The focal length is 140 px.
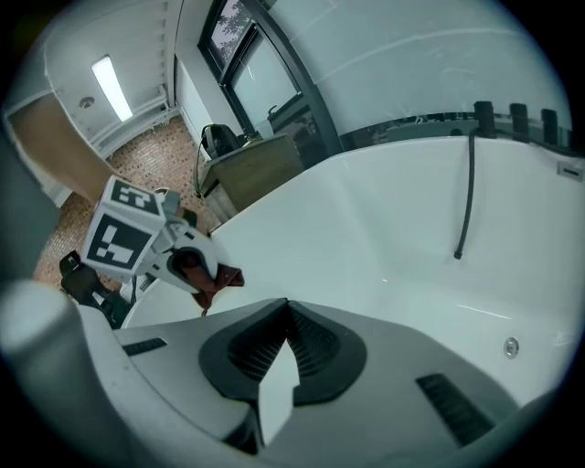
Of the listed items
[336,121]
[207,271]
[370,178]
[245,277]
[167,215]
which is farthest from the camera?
[336,121]

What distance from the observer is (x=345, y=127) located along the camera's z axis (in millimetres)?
709

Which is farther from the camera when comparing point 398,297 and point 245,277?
point 398,297

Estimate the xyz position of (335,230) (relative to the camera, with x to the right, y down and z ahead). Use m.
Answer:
(0.131, -0.013, 0.369)

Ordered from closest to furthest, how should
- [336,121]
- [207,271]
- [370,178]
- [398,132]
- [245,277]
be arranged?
[207,271], [245,277], [370,178], [398,132], [336,121]

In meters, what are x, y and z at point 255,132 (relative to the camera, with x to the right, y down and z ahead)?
(-0.341, -1.113, 1.265)

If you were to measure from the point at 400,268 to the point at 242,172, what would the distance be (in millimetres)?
693

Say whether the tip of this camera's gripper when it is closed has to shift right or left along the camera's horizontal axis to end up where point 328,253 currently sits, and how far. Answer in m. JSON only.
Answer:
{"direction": "right", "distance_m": 0.117}

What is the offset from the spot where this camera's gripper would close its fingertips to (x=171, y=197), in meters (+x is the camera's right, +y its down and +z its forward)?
(-0.150, -0.104, 0.045)

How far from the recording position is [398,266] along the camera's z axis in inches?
14.31

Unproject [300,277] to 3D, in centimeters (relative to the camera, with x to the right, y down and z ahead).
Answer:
(3.1, 10.2, 32.7)

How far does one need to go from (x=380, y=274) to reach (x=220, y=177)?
0.69 metres

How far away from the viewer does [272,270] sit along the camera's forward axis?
300mm

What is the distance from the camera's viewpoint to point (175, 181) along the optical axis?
2.04m

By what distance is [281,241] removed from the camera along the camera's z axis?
0.31m

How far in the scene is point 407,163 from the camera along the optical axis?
25.4cm

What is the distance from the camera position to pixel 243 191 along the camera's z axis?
1.883 feet

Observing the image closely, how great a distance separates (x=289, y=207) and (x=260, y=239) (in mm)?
105

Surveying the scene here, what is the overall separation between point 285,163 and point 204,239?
0.63 m

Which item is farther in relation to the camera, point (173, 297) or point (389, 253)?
point (389, 253)

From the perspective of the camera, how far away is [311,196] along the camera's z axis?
35.0 centimetres

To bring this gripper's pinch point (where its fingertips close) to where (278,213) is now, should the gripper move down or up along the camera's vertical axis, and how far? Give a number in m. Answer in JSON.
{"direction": "up", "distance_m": 0.104}

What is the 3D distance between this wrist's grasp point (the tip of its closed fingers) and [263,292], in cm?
19.6

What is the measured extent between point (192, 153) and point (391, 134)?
2983 millimetres

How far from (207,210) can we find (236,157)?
7.807ft

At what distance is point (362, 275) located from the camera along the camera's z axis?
0.39 metres

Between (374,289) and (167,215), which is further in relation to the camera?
(374,289)
